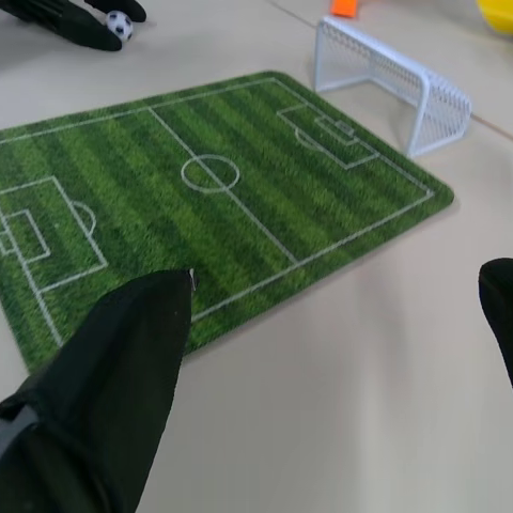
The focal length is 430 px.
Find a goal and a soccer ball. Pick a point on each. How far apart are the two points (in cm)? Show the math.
Goal: at (353, 68), depth: about 39.3 cm
Soccer ball: at (120, 24), depth: about 37.4 cm
Difference across the image: about 21.0 cm
Depth difference = 39.3 - 37.4 = 1.9 cm
Distance = sqrt(difference across the image^2 + depth difference^2) = sqrt(21.0^2 + 1.9^2) = 21.1 cm
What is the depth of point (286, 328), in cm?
19.1
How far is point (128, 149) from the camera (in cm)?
27.0
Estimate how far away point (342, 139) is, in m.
0.305
